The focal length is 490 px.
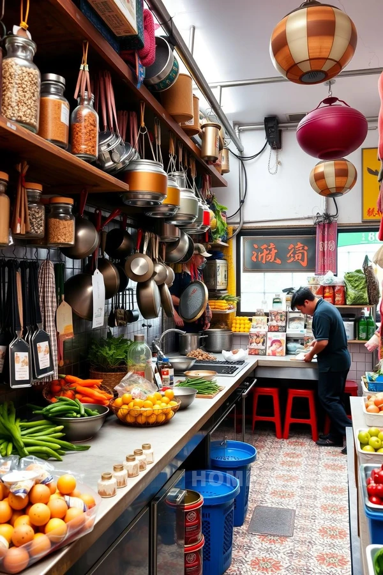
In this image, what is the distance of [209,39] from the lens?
425cm

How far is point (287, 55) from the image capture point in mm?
2346

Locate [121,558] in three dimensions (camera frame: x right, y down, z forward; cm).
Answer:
(-26, 101, 183)

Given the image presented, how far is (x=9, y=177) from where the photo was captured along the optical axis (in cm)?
212

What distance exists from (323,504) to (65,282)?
2.72m

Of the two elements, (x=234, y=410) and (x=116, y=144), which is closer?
(x=116, y=144)

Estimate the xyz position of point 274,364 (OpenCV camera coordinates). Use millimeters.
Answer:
(938, 866, 5559)

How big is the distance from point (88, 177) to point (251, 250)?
448 centimetres

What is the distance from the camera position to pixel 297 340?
6141 mm

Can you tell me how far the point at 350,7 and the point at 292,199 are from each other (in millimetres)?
2842

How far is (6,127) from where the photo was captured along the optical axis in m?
1.60

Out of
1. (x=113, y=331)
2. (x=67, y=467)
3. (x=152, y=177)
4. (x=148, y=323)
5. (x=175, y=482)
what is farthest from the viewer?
(x=148, y=323)

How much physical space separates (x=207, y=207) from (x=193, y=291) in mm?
986

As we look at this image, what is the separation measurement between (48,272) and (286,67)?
155cm

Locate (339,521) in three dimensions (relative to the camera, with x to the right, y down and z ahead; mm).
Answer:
(1091, 1728, 3645)

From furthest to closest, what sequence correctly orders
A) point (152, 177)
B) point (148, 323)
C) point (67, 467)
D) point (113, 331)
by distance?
point (148, 323), point (113, 331), point (152, 177), point (67, 467)

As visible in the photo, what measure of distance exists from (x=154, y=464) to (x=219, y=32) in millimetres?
3562

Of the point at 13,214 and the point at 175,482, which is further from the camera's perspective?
the point at 175,482

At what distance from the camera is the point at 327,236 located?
6160 millimetres

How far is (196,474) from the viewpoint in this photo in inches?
122

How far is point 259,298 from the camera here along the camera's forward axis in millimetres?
6699

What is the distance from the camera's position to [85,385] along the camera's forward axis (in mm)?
2723

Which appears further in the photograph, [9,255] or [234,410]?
[234,410]
